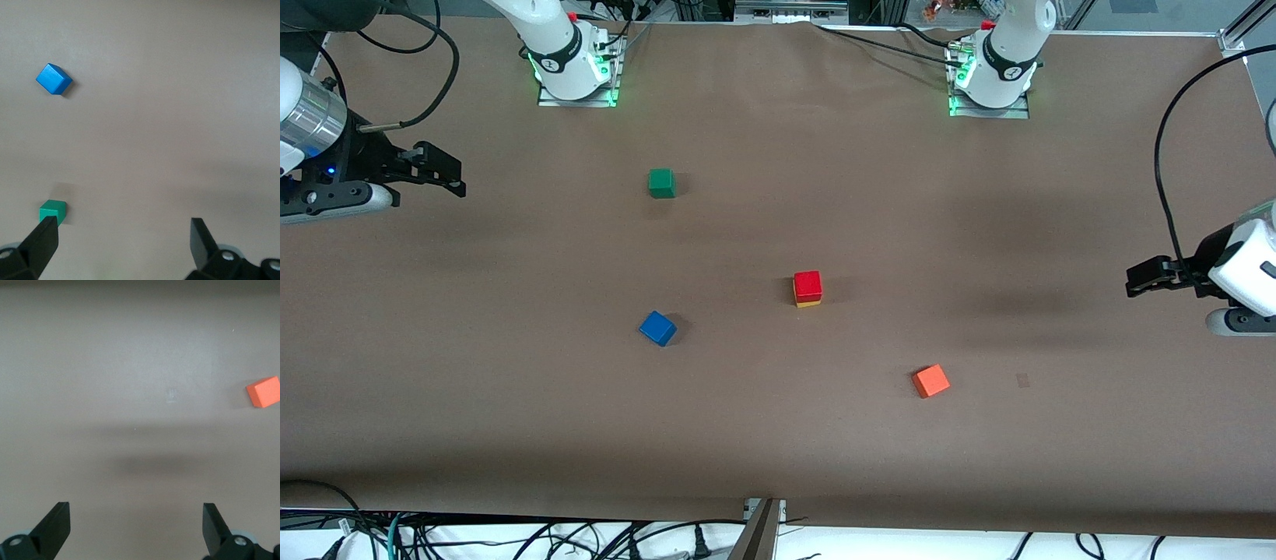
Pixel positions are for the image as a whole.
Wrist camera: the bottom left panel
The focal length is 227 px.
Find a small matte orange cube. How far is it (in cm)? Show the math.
Position in the image: (266, 392)
Endpoints: (260, 380), (271, 404)
Size in the image = √((271 - 260)² + (404 - 380)²) = 26 px
True size ≈ 5.5 cm
Depth = focal length × true size / size in the image = 227 × 5.5 / 26 = 48.0 cm
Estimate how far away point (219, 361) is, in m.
0.50
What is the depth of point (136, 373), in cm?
51.1
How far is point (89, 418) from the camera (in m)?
0.53
